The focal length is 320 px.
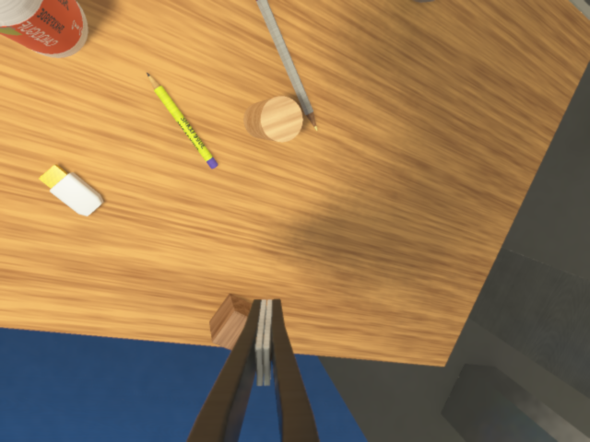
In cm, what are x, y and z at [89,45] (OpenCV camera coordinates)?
(-16.4, -14.1, 25.5)

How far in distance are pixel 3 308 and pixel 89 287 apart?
0.230ft

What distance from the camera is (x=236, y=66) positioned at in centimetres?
29.4

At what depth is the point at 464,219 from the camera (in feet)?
1.449

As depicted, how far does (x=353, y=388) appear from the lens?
1621mm

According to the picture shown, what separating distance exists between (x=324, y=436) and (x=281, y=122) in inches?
24.24

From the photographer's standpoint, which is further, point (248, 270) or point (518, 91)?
point (518, 91)

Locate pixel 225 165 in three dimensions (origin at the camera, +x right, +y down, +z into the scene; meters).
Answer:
(-0.069, -0.055, 0.315)

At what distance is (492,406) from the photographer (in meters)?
1.678

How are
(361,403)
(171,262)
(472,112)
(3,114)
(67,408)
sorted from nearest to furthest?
(3,114) < (171,262) < (472,112) < (67,408) < (361,403)

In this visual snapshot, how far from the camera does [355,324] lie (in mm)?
429

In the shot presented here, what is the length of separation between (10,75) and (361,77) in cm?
30.6

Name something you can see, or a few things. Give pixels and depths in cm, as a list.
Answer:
- plug (72, 191): 26.8 cm
- pen (182, 122): 28.5 cm
- block (229, 321): 31.9 cm
- pencil (287, 59): 29.8 cm
- cylinder (274, 119): 24.7 cm

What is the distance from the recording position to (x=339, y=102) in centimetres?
33.6

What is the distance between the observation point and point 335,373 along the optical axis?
155.0 centimetres

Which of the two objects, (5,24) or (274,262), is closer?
(5,24)

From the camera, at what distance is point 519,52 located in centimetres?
39.4

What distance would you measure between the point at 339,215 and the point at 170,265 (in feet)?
0.637
